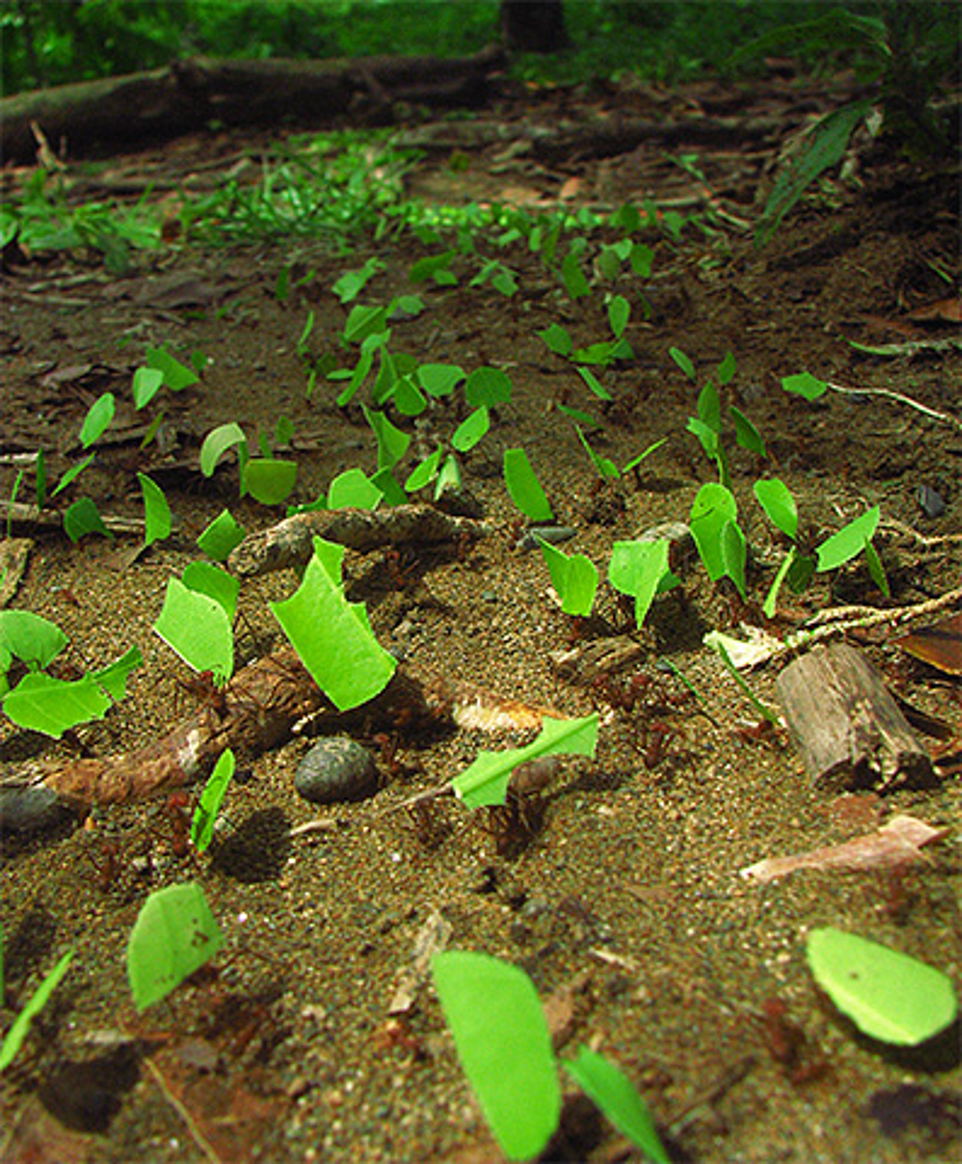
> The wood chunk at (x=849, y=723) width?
15 mm
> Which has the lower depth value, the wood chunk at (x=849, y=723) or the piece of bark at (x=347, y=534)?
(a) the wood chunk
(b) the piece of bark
(a)
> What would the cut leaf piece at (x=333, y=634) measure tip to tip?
23 mm
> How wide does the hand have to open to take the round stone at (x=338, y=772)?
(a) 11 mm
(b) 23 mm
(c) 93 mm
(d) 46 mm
(a)
